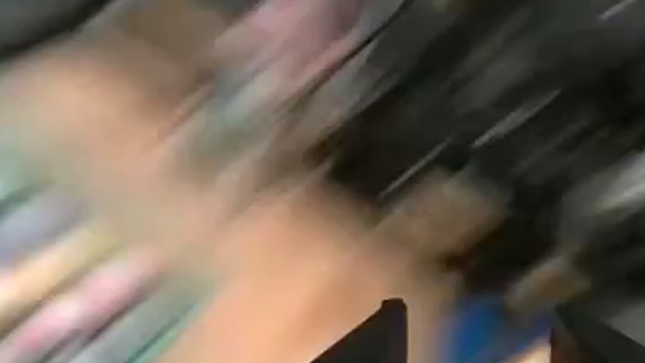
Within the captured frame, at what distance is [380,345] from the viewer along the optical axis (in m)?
0.083

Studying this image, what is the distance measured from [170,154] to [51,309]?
0.302m

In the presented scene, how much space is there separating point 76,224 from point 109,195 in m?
0.100

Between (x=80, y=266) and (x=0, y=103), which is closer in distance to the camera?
(x=80, y=266)

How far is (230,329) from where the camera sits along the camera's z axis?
0.568 metres

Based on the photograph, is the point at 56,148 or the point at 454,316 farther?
the point at 454,316

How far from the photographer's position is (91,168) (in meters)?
0.642

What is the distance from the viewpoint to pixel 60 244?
0.505 metres

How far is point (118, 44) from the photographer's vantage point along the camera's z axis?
860mm

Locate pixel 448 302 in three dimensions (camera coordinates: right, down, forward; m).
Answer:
(0.178, 0.170, 0.796)

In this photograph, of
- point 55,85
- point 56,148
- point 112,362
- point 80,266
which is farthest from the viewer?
point 55,85

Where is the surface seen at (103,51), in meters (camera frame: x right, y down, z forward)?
(-0.275, -0.166, 0.828)

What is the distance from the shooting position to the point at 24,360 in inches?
16.48

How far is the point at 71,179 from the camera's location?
2.023 feet

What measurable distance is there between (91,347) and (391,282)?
41.3cm

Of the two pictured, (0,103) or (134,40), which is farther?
(134,40)

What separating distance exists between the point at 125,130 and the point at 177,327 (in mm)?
300

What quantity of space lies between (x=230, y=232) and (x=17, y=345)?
281 millimetres

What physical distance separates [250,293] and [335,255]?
16.2 centimetres

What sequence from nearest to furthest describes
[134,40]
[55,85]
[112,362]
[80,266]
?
[112,362] → [80,266] → [55,85] → [134,40]

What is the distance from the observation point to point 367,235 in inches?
32.28

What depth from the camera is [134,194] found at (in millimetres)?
642

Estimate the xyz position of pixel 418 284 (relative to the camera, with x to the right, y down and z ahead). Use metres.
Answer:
(0.134, 0.143, 0.794)
